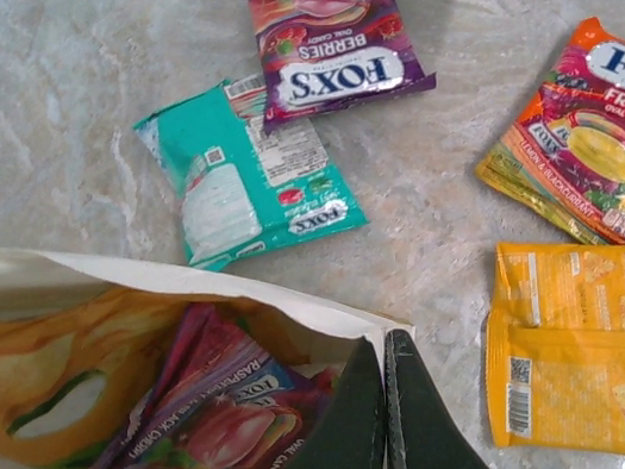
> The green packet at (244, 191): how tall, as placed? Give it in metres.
0.04 metres
